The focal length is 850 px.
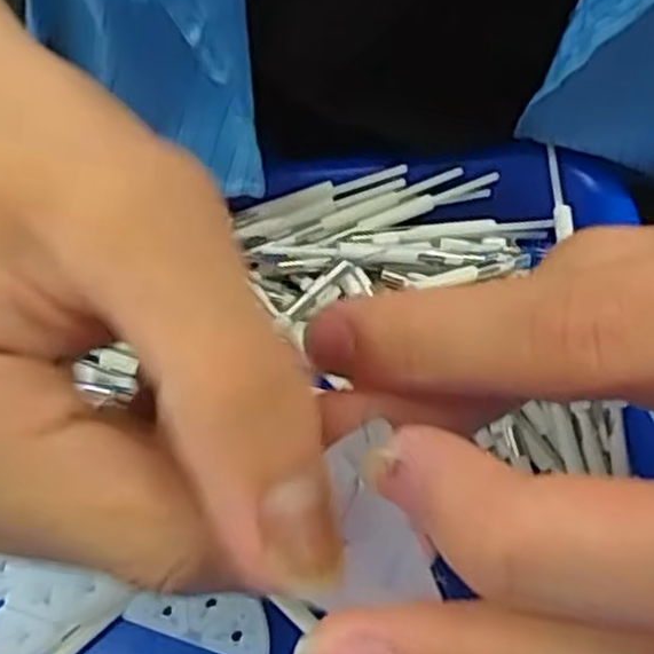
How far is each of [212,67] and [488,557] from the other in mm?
164

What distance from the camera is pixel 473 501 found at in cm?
10.4

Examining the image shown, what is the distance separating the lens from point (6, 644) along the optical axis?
0.212 m

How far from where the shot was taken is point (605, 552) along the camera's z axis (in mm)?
94

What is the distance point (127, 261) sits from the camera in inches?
4.85

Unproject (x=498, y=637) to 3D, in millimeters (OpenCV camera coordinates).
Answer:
(23, 41, 106)

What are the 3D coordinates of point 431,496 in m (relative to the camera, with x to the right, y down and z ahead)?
(0.014, 0.023, 0.109)

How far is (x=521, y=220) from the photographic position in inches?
10.80

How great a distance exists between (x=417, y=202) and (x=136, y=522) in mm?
171

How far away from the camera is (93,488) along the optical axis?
0.124 metres

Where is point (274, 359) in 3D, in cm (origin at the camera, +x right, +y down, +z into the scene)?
(-0.7, 0.5, 11.8)

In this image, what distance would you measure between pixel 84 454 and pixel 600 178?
0.644ft

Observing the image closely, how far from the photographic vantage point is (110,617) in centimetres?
22.0

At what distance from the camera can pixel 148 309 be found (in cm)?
12.2

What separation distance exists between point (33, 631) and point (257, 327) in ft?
0.459

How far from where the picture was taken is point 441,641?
108 mm
